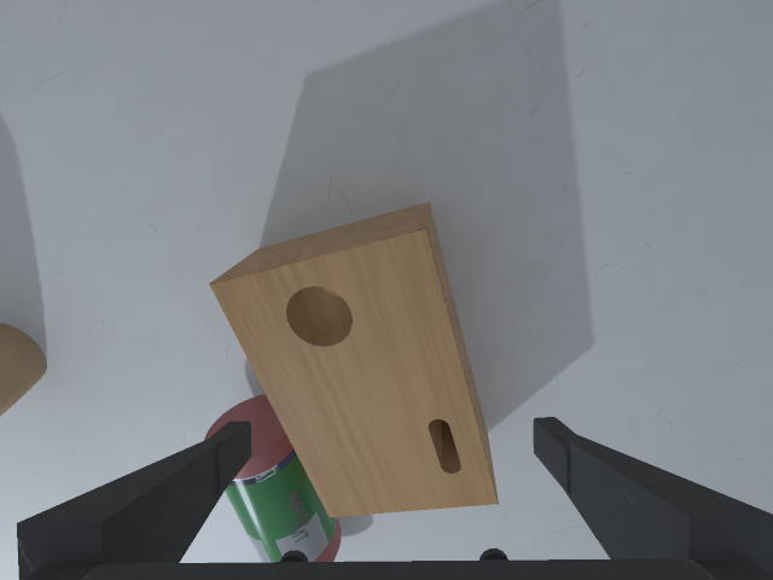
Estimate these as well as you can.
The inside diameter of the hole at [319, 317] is 1.4 inches.
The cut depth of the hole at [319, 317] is 0.5 inches.
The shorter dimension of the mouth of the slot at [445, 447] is 0.5 inches.
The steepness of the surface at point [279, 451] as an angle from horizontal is 56°.
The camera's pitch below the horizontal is 64°.
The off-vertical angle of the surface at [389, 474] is 90°.
